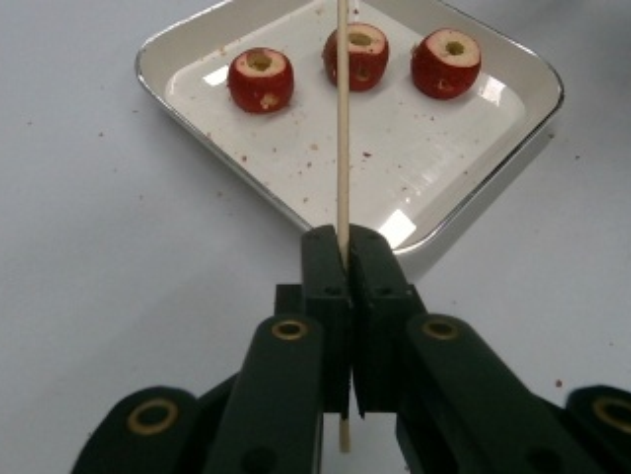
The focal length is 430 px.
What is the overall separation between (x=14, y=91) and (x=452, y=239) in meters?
0.20

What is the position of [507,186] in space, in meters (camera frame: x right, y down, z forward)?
(0.081, -0.021, 0.185)

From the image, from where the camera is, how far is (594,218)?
18.1 cm

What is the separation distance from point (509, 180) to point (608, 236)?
43mm

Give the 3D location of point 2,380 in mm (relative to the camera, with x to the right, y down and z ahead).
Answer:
(-96, 44, 125)

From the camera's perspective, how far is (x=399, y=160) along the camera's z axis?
0.18 meters

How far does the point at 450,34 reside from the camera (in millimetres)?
200

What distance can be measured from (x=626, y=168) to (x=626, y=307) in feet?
0.24

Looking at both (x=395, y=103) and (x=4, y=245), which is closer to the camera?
(x=4, y=245)

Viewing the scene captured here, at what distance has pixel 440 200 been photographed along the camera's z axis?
0.573 ft

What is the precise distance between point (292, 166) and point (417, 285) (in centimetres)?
6.8

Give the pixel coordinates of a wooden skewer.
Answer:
(342, 129)

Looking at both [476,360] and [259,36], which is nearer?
[476,360]

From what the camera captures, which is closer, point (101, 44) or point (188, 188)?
point (188, 188)

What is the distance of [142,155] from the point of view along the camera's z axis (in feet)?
0.58

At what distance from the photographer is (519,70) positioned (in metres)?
0.21

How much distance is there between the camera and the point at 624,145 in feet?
0.67

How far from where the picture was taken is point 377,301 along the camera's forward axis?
6.8cm
